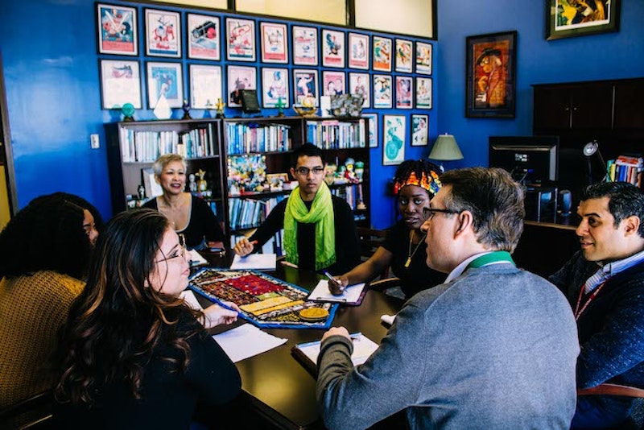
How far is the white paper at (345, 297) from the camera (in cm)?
249.0
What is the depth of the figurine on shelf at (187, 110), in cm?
489.5
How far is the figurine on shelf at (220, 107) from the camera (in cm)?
507.4
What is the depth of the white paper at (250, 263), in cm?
310.5
